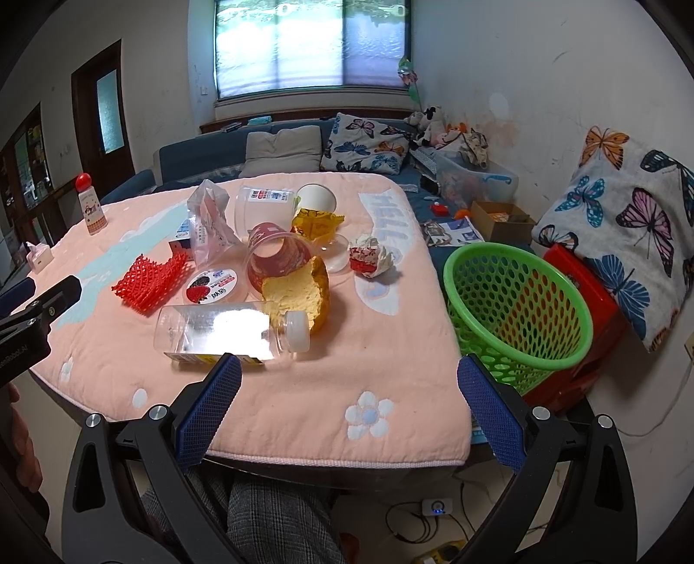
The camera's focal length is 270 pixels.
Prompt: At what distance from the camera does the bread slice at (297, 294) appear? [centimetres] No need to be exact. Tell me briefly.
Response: About 31 centimeters.

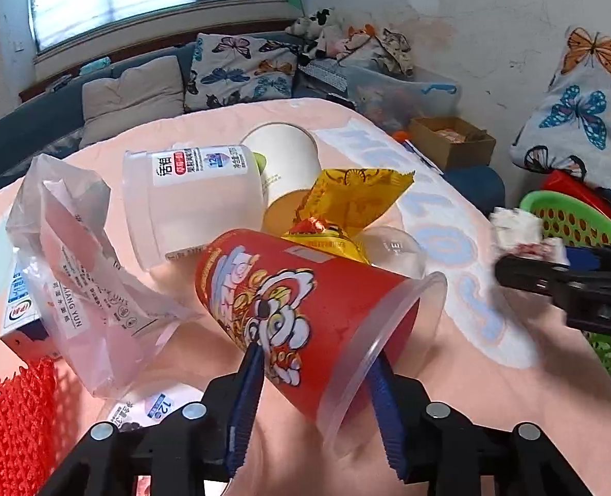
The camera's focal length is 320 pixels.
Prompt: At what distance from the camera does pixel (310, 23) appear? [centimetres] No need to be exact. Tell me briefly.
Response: About 155 centimeters.

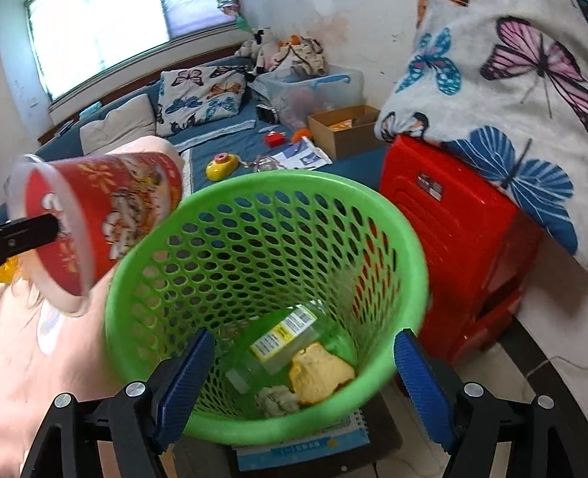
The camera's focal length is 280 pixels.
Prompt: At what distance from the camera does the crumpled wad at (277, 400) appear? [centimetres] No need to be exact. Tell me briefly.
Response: About 32 centimeters.

